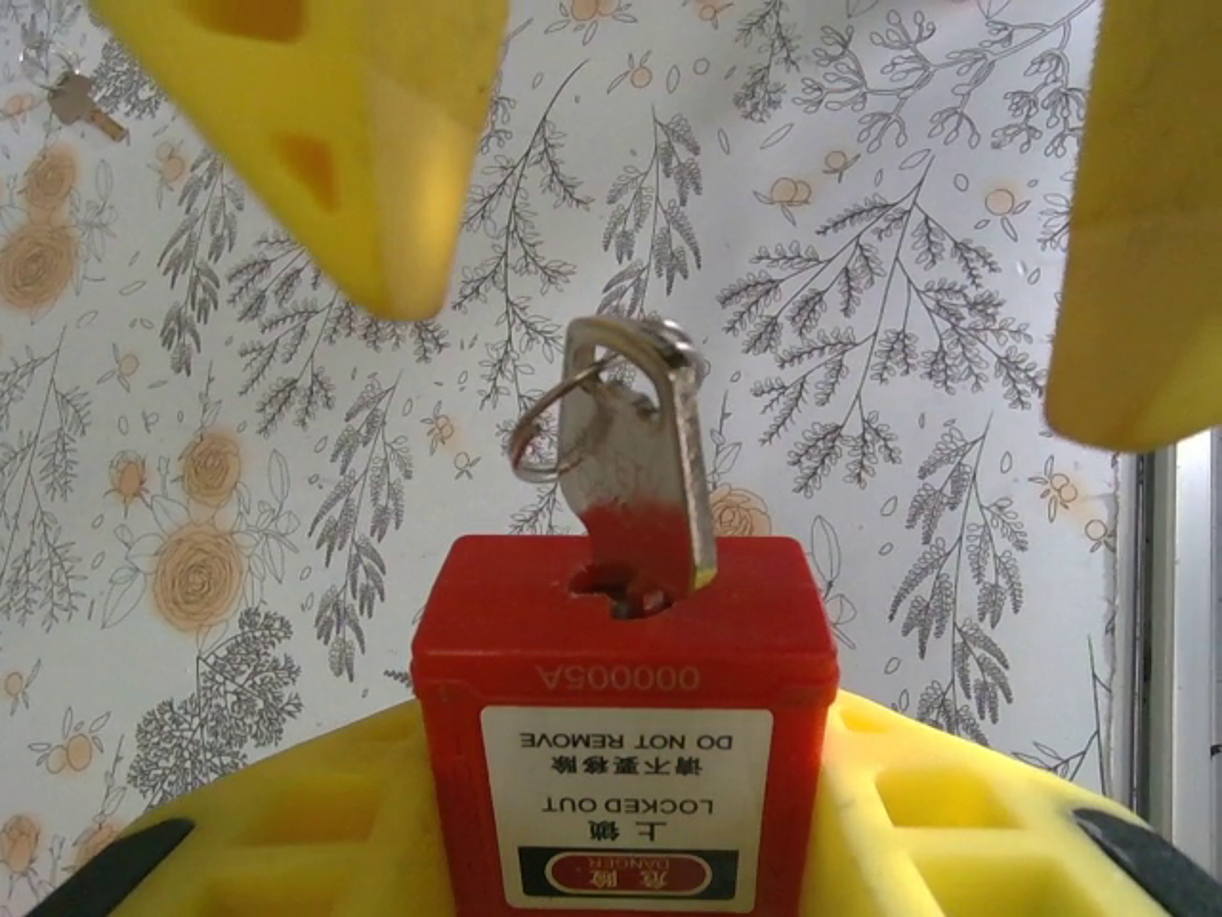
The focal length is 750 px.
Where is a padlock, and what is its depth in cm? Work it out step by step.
Pixel: (625, 692)
Edge pixels: (422, 617), (825, 617)
Size in pixels = 825 - 422 = 403 px
Actual size: about 3.7 cm
Depth = focal length * actual size / size in pixels = 750 * 3.7 / 403 = 6.9 cm
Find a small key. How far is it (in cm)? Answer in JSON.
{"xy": [69, 100], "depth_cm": 34.5}
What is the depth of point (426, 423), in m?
0.270
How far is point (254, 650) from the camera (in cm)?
26.8
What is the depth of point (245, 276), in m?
0.302
